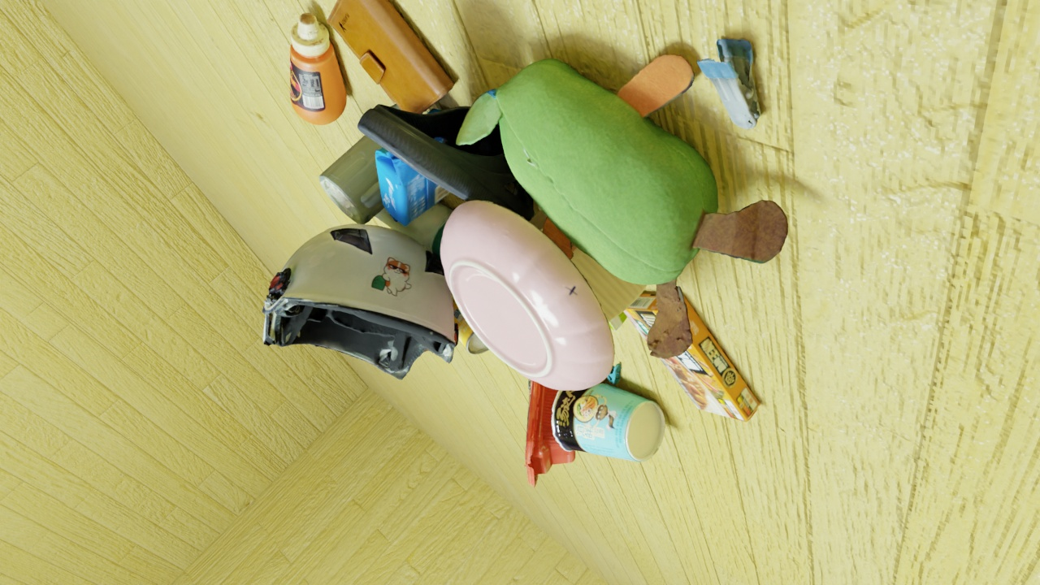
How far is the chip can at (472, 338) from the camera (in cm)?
100.4
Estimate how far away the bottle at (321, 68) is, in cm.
85.6
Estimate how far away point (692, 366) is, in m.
0.731
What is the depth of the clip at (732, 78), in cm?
44.1
